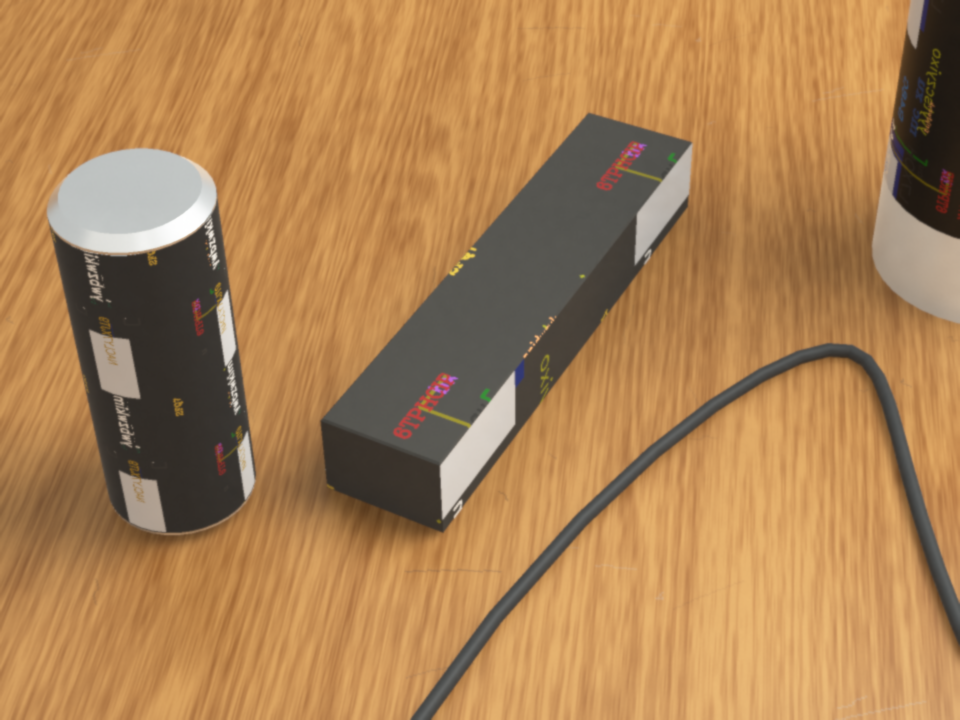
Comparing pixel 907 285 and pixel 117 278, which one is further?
pixel 907 285

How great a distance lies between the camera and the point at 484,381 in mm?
651

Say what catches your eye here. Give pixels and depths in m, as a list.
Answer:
- can (155, 337): 0.580 m

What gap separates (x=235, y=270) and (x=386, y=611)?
197mm

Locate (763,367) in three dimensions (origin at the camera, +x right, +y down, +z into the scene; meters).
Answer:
(0.108, 0.003, 0.698)

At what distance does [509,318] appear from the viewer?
67.7 cm

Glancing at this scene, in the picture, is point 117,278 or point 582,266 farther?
point 582,266

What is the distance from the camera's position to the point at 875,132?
822mm

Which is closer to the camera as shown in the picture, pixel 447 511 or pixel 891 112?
pixel 447 511

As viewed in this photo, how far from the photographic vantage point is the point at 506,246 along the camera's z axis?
2.326ft

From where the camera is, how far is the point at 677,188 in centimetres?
76.1

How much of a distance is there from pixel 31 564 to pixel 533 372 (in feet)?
0.629

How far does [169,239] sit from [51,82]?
337mm

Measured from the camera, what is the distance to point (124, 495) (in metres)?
0.634

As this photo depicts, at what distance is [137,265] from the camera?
56.0 cm

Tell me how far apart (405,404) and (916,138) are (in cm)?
22.1

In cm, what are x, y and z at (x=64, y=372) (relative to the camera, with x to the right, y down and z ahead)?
(-16.2, 0.5, 71.1)

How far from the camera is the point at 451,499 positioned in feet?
2.101
